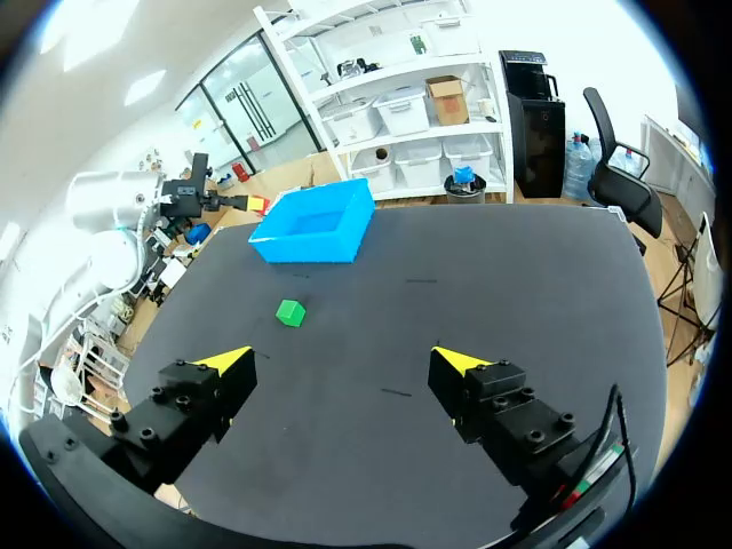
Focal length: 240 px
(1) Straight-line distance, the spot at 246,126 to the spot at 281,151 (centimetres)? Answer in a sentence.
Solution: The real-world distance between the spot at 246,126 and the spot at 281,151 is approximately 82.6 centimeters.
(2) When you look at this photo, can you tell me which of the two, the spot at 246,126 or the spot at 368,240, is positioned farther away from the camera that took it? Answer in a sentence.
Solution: Out of the spot at 246,126 and the spot at 368,240, the one further from the camera is the spot at 246,126.
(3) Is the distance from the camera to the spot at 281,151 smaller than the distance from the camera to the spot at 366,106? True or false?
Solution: false
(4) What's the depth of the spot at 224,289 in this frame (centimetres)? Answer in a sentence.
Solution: The distance from the camera to the spot at 224,289 is 51.7 centimeters.
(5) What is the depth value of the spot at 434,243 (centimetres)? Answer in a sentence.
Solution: The estimated depth of the spot at 434,243 from the camera is 37.7 centimeters.
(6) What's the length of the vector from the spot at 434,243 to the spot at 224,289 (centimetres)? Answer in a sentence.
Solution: The direct distance between the spot at 434,243 and the spot at 224,289 works out to 46.6 centimeters.
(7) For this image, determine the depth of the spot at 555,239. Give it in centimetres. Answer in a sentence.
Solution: From the viewpoint of this photo, the spot at 555,239 is 28.0 centimeters away.
